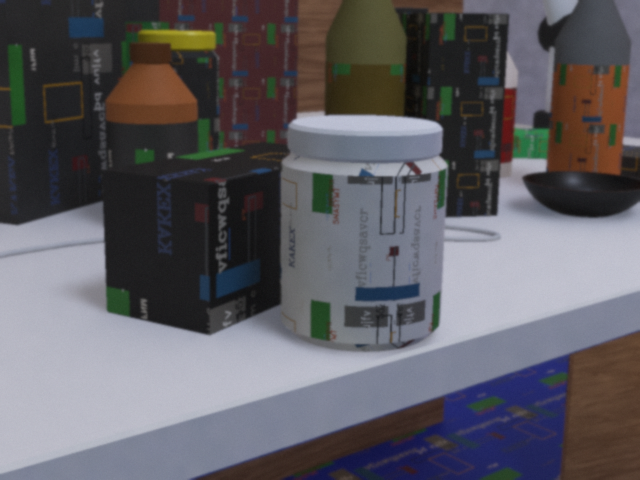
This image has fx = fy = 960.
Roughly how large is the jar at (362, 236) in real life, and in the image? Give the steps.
True size ≈ 12.1 cm
Edges: (362, 351), (364, 115)
Size in the image = √((364 - 362)² + (351 - 115)²) = 236 px
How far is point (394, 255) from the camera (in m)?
0.451
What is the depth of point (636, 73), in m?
3.731
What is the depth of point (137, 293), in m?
0.505
